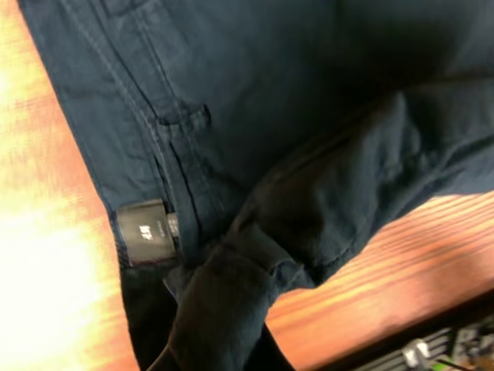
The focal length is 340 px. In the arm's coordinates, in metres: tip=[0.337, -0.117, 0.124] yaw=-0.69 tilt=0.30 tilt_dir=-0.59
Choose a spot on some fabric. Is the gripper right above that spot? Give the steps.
Fabric: at (290, 114)
Going straight down, the gripper lands at: (162, 154)
Error right in the picture ~ 0.090 m
Error up in the picture ~ 0.020 m
Picture right, in the arm's axes = (cos(yaw), sin(yaw)) = (cos(-0.69), sin(-0.69)) = (0.771, -0.637)
Picture up, in the arm's axes = (-sin(yaw), cos(yaw)) = (0.637, 0.771)
Move = error right * picture right + error up * picture up = 0.090 * (0.771, -0.637) + 0.020 * (0.637, 0.771) = (0.082, -0.042) m
Target = tip + move = (0.337, -0.117) + (0.082, -0.042) = (0.419, -0.159) m
Length of the move = sqrt(0.082**2 + (-0.042)**2) = 0.092 m
Lined up (within 0.02 m)? 0.092 >= 0.02, so no
